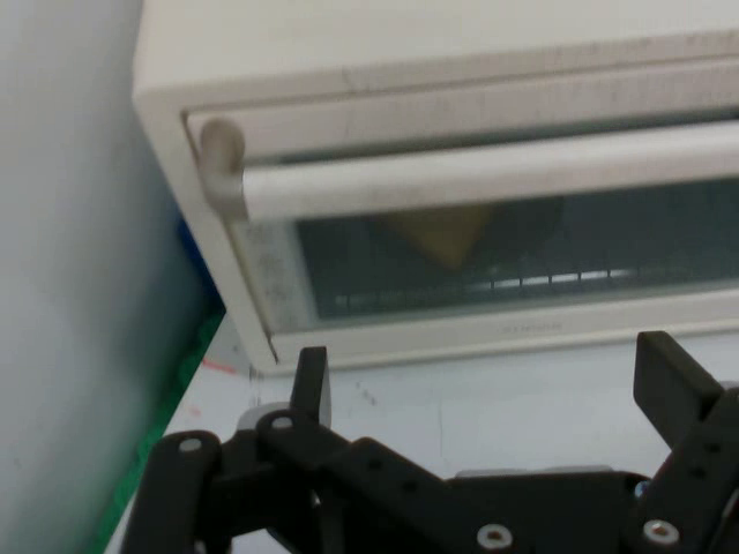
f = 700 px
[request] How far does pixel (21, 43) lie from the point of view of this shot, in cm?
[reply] 54.5cm
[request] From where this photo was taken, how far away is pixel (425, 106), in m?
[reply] 0.331m
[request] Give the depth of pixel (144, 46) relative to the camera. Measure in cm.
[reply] 33.7cm
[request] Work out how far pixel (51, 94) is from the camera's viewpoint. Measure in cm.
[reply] 58.7cm
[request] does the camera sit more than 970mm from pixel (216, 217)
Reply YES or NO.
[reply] NO
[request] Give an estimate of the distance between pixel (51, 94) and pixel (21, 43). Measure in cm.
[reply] 5.1cm
